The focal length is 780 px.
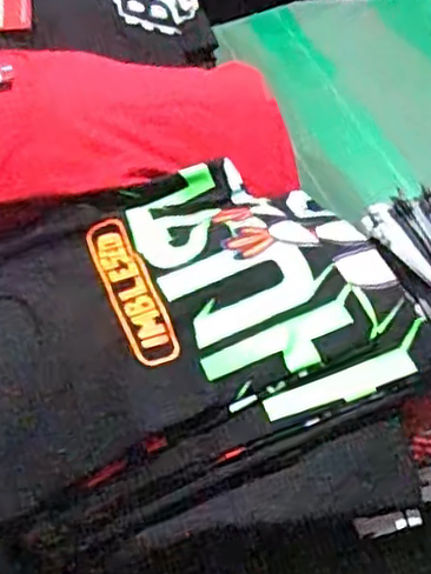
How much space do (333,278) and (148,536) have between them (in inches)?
7.92

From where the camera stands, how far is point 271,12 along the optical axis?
1023 millimetres

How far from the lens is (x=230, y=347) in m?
0.497

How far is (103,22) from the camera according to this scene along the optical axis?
2.528ft

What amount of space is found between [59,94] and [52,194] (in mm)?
83

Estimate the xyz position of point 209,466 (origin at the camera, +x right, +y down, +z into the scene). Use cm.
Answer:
(-0.3, 10.6, 47.2)

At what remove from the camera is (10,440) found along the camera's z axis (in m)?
0.491

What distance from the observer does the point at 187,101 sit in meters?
0.638

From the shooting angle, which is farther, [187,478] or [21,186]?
[21,186]

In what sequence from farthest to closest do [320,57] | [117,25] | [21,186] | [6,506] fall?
[320,57] > [117,25] > [21,186] > [6,506]

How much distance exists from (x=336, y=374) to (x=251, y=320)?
0.213 ft

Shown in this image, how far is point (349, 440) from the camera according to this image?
1.603 feet

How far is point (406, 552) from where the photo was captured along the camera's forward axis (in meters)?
0.517

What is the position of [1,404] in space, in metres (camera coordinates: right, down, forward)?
(-0.131, 0.072, 0.506)

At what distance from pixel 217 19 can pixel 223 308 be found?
25.59 inches

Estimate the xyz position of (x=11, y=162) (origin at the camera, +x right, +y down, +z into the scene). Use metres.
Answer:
(-0.148, -0.092, 0.587)

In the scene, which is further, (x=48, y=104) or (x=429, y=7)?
(x=429, y=7)

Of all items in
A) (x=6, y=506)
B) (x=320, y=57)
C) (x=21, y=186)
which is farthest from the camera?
(x=320, y=57)

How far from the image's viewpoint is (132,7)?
78.6 centimetres

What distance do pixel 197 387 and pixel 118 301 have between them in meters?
0.076

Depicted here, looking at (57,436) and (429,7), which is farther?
(429,7)

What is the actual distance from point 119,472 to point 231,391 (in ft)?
0.264

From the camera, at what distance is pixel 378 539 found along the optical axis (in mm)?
510
